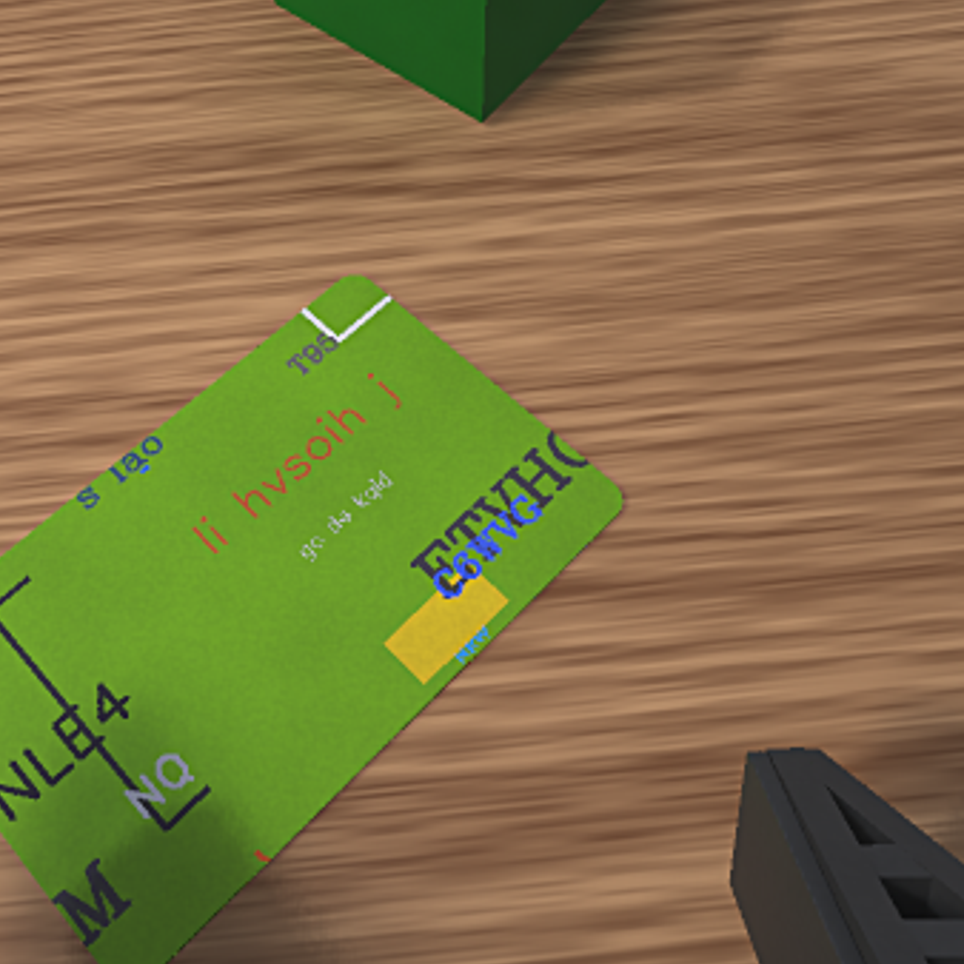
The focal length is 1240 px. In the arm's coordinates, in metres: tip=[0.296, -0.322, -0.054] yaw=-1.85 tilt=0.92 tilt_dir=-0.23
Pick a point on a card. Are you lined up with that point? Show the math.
Card: at (243, 617)
Going straight down, the gripper lands at: (293, 873)
Gap right in the image ≈ -0.007 m
Gap up in the image ≈ 0.030 m
Image right, in the arm's axes = (cos(yaw), sin(yaw)) = (cos(-1.85), sin(-1.85)) = (-0.276, -0.961)
Image up, in the arm's axes = (-sin(yaw), cos(yaw)) = (0.961, -0.276)
Move = gap right × image right + gap up × image up = -0.007 × (-0.276, -0.961) + 0.030 × (0.961, -0.276) = (0.031, -0.002) m
New position = tip + move = (0.296, -0.322) + (0.031, -0.002) = (0.327, -0.324) m
Length of the move = √(0.031² + (-0.002)²) = 0.031 m
Lined up (within 0.02 m)? 0.031 ≥ 0.02, so no
